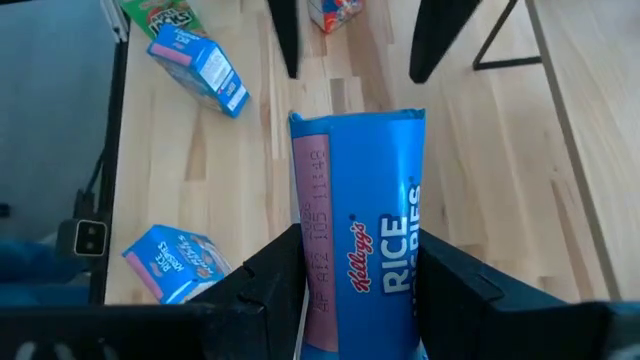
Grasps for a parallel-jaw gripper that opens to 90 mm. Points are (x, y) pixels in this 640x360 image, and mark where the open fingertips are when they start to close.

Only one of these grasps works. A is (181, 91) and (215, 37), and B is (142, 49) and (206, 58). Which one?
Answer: A

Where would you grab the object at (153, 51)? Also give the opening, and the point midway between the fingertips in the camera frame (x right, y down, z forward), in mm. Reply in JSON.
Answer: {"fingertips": [[178, 89], [203, 34]], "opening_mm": 76, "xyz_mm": [-161, -142, 384]}

